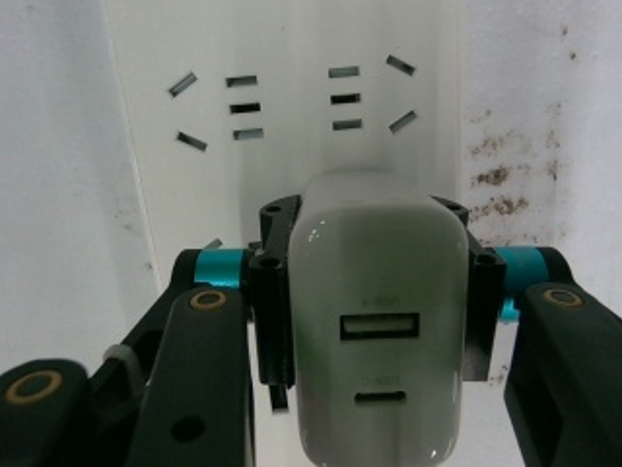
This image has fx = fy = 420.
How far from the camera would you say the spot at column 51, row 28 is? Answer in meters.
Around 0.124 meters
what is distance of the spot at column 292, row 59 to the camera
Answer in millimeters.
Around 103 millimeters
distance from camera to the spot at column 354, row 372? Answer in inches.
Around 2.9 inches
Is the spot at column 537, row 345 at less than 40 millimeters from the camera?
No
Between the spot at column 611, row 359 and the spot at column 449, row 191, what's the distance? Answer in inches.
Around 2.5 inches
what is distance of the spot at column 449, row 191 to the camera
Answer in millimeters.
Around 113 millimeters
